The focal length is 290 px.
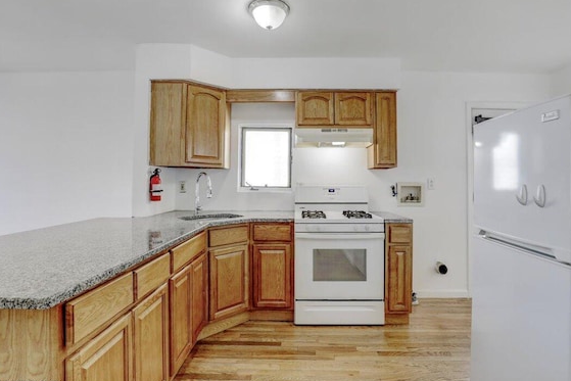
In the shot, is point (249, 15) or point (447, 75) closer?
point (249, 15)

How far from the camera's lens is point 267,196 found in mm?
3087

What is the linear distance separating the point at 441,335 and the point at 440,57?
2420 mm

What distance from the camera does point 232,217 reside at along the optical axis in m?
2.77

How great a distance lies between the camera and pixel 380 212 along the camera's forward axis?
9.71ft

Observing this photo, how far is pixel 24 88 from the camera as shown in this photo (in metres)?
3.07

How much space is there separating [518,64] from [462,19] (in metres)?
1.26

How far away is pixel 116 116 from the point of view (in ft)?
10.0

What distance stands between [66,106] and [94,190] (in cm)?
95

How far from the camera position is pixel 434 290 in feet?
10.00

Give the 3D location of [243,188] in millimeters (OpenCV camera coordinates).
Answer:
(-447, -23, 3092)

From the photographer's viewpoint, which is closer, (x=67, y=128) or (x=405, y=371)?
(x=405, y=371)

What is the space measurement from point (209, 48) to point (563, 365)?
9.47ft

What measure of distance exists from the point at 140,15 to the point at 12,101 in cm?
215

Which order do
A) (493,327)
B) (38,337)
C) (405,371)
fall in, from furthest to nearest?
1. (405,371)
2. (493,327)
3. (38,337)

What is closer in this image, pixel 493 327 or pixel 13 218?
pixel 493 327

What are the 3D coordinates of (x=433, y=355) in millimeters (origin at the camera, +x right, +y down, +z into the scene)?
(1019, 1138, 2030)

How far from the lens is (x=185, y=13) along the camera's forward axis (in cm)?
203

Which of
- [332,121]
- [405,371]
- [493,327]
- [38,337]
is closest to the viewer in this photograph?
[38,337]

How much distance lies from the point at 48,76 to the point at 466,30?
13.1 ft

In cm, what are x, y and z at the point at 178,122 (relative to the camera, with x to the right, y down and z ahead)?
(-93, -59, 251)

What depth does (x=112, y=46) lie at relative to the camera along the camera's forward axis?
2525 mm

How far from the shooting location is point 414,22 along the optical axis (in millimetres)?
2136
